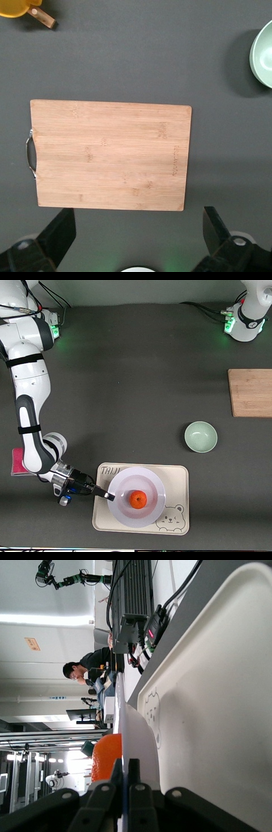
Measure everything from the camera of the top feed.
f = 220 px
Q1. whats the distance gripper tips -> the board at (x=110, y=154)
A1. Approx. 32.0 cm.

